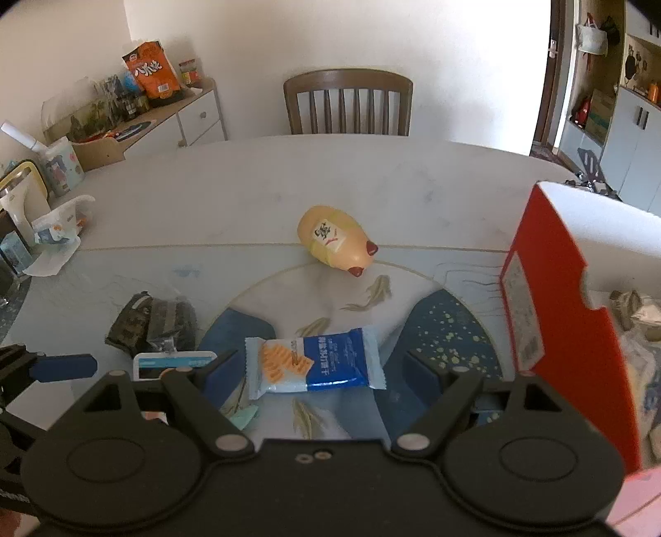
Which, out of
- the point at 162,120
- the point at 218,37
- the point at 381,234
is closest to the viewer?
the point at 381,234

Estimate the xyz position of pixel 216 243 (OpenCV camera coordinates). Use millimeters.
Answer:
(-118, -42, 328)

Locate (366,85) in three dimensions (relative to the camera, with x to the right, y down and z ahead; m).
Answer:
(0.152, -0.686, 0.911)

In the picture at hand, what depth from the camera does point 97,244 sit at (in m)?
0.358

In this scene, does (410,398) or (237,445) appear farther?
(410,398)

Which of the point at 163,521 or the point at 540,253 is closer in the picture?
the point at 163,521

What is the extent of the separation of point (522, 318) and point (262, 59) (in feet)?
3.817

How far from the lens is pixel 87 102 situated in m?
0.627

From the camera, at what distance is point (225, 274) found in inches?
11.56

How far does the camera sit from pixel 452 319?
0.788 ft

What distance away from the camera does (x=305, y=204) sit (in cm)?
36.2

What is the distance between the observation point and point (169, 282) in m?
0.293

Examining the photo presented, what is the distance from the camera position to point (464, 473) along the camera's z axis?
4.2 cm

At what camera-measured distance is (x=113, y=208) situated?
1.385 ft

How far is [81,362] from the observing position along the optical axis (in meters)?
0.171

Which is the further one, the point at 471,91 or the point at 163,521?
the point at 471,91

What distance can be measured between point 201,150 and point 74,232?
289 mm

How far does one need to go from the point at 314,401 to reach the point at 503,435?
0.167 meters

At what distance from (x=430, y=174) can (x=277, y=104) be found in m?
0.904

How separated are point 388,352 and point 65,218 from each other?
0.465m

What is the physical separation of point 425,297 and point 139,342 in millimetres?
246

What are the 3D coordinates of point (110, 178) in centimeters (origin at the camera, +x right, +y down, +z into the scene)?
(-45.9, -22.3, 52.1)

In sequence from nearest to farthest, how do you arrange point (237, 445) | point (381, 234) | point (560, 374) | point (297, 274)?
point (237, 445), point (560, 374), point (297, 274), point (381, 234)
